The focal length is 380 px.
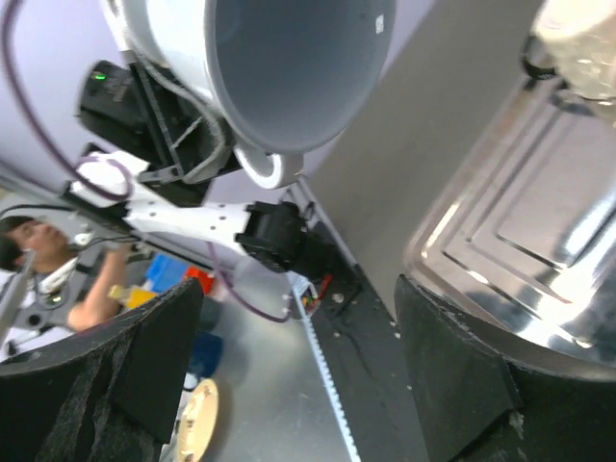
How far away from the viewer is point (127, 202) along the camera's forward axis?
0.546 metres

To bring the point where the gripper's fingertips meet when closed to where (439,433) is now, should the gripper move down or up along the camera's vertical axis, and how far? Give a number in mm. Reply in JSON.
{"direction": "down", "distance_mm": 35}

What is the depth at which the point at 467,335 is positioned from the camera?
0.294 feet

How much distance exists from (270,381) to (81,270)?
46.7 centimetres

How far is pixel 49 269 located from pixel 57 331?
915mm

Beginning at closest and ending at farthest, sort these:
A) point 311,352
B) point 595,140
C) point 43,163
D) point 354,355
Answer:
point 595,140 → point 354,355 → point 311,352 → point 43,163

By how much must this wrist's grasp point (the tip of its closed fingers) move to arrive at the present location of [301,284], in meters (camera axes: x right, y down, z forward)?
(-0.007, 0.066, 0.499)

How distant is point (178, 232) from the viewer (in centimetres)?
55.8

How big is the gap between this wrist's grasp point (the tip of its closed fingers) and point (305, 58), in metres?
0.093

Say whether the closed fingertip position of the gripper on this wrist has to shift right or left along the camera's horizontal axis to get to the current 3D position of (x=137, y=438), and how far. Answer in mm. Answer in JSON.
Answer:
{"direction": "left", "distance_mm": 38}

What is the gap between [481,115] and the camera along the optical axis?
0.469 metres

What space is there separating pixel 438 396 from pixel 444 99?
525 millimetres

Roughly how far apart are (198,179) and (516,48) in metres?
0.450

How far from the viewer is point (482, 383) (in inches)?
3.10

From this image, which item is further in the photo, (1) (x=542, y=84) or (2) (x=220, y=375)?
(2) (x=220, y=375)

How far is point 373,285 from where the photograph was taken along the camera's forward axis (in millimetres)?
502

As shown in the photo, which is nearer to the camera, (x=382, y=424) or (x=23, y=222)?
(x=382, y=424)

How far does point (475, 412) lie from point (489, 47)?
22.02 inches

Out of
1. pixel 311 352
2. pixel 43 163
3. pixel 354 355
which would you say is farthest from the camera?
pixel 43 163

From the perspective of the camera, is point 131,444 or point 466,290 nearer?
point 131,444

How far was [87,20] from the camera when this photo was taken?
0.601 metres

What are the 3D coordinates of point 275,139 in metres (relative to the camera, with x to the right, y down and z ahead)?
(-0.012, -0.035, 0.138)

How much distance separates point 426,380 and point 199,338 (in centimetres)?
72.1

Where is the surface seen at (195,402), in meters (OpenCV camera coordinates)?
(-0.219, 0.330, 0.734)

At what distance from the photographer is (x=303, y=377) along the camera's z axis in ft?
1.761

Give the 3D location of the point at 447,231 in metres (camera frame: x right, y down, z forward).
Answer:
(0.161, -0.003, 0.436)

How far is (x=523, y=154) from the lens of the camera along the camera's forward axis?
394 millimetres
